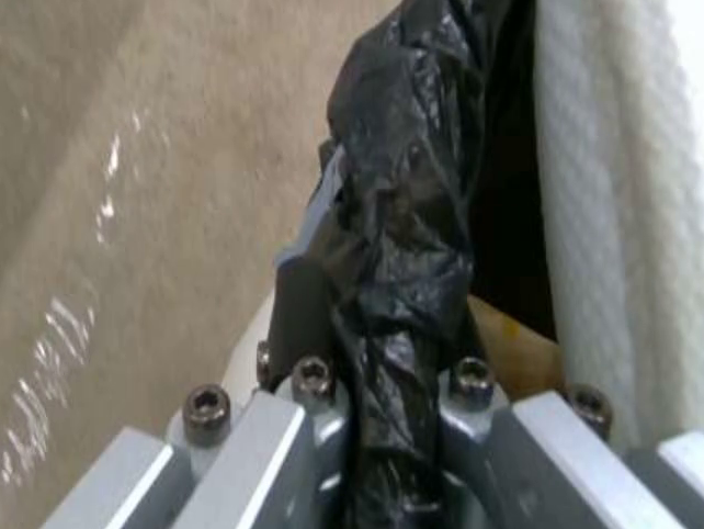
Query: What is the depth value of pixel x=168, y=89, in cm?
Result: 58.5 cm
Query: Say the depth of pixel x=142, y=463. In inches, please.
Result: 3.2 in
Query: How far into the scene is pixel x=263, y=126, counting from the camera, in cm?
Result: 63.4 cm
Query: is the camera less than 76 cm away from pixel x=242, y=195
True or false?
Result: True
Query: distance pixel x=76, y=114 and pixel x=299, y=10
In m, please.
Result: 0.317 m
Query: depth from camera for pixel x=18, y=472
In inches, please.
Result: 16.9 in
